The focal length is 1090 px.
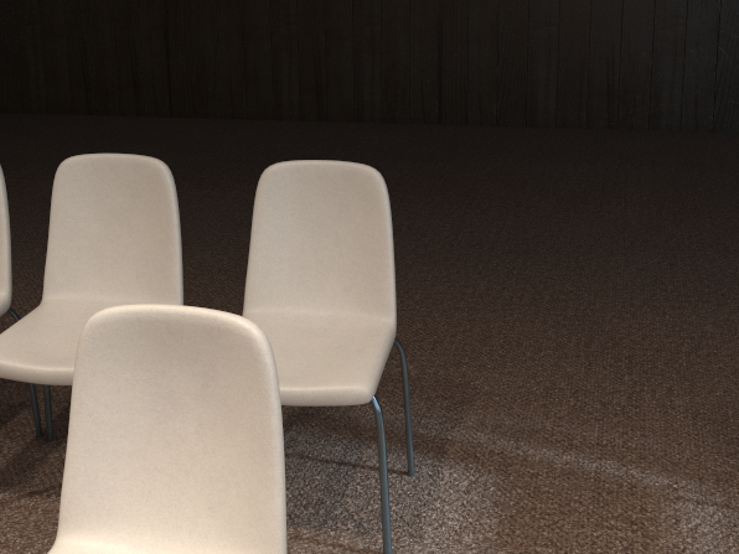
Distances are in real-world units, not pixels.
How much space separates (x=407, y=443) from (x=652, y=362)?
1198mm

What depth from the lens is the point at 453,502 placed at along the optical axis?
9.96 ft

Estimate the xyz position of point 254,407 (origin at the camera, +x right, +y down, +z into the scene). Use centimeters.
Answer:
(-20, 22, 189)

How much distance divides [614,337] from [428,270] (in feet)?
3.34

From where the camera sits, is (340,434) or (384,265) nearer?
(384,265)

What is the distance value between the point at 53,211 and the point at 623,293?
2.46 metres

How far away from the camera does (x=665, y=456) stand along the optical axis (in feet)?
10.7

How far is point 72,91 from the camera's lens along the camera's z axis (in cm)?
858

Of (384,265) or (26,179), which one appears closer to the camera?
(384,265)

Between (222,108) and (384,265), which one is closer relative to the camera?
(384,265)

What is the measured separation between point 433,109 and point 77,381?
632 cm

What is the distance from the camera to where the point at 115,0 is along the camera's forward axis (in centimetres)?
825

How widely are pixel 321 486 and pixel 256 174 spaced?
3.77m

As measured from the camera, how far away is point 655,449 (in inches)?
131

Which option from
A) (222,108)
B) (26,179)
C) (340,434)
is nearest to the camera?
(340,434)

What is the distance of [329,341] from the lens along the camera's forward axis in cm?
292

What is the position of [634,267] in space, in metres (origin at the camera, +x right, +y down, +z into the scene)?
(1.17, -0.05, 4.90)

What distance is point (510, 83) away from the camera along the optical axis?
7.84m

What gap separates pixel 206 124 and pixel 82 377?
6.41 m

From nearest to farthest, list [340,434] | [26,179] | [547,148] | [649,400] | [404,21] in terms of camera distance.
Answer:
1. [340,434]
2. [649,400]
3. [26,179]
4. [547,148]
5. [404,21]

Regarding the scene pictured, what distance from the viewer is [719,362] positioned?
391 centimetres

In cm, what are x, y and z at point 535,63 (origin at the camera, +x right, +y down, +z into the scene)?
(119, -153, 776)

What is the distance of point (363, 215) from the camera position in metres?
2.99
